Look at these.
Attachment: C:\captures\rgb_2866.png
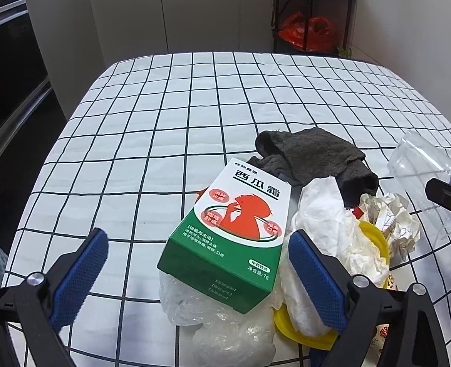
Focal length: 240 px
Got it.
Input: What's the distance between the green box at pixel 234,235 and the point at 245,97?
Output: ~24.6 cm
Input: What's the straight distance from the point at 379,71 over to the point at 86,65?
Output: ~108.4 cm
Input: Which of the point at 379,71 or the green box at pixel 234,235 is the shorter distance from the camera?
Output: the green box at pixel 234,235
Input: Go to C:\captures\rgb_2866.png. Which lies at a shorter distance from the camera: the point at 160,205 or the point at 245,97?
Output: the point at 160,205
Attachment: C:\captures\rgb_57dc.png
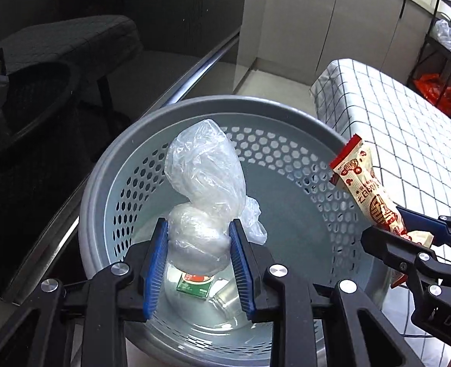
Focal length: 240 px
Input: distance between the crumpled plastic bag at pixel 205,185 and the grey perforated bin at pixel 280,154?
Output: ~19.4 cm
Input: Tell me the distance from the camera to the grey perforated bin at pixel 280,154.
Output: ~28.6 cm
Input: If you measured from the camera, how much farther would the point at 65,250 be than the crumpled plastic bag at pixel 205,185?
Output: ~11.4 cm
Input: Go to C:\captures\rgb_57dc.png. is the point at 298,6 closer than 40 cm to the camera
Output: no
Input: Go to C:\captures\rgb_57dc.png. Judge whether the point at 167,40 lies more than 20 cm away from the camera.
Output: yes
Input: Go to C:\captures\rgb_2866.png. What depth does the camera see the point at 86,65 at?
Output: ~81.4 cm
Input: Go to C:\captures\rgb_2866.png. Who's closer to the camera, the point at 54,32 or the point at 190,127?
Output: the point at 190,127
